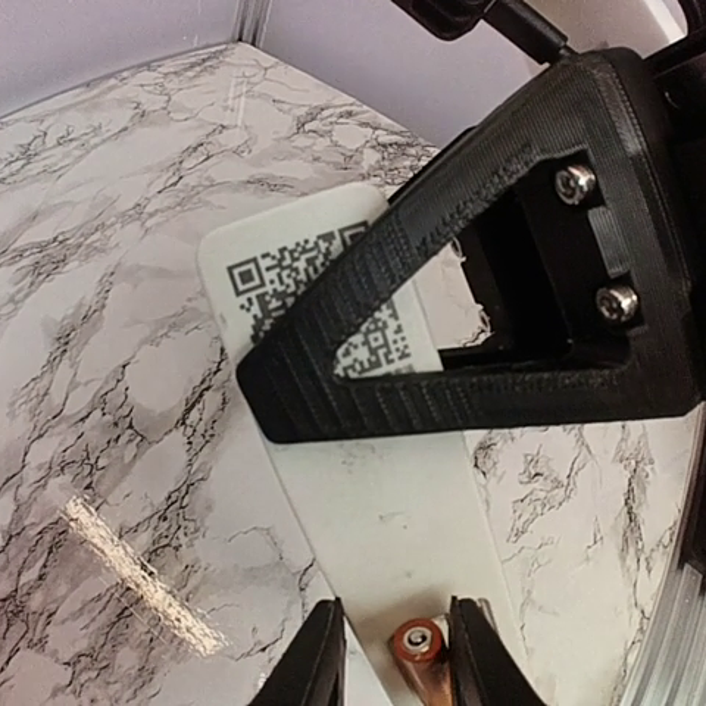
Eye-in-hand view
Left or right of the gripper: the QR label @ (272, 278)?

left

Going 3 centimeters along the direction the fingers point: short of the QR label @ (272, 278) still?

no

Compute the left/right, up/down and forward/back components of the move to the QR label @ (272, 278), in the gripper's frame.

left by 2.1 centimeters, up by 6.7 centimeters, forward by 1.5 centimeters

